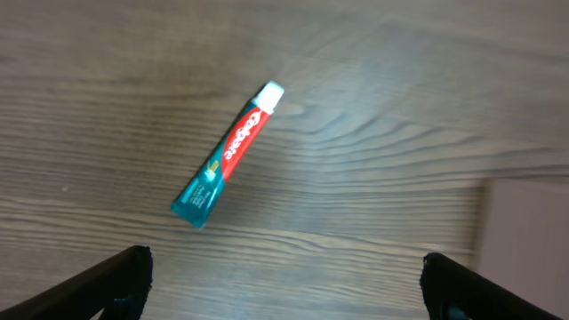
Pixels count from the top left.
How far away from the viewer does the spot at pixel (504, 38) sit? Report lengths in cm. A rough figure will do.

29

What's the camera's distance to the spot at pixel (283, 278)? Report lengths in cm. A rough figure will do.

29

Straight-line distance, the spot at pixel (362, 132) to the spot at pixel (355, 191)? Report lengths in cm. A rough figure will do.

6

